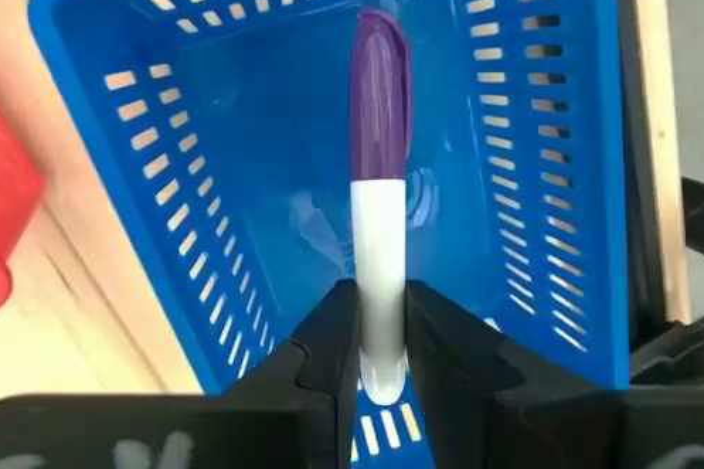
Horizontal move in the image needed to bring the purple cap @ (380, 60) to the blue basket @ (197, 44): left.
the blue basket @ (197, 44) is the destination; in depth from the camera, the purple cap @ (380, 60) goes farther
